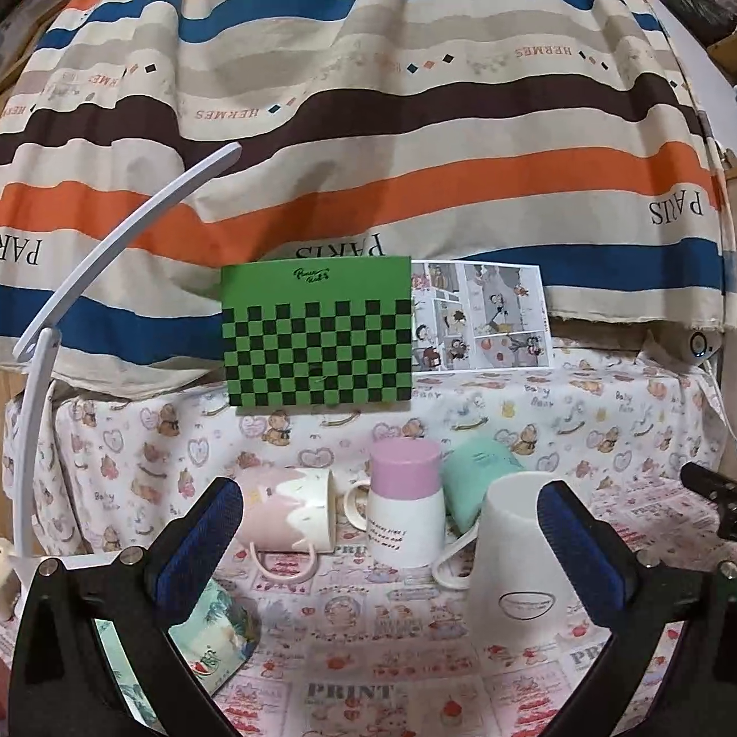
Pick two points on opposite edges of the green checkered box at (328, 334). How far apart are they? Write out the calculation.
True span ≈ 17.3 cm
Endpoints: (222, 337), (411, 332)
Span in pixels = √((411 - 222)² + (337 - 332)²) = 189 px
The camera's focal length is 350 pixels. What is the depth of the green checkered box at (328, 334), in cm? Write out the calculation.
Depth = focal length · true span / span in pixels = 350 · 17.3 / 189 = 32.0 cm
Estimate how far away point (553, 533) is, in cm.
9.1
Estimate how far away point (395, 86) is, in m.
0.37
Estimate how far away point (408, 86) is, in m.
0.38
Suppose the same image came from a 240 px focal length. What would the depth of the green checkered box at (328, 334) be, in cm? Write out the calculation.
Depth = focal length · true span / span in pixels = 240 · 17.3 / 189 = 22.0 cm
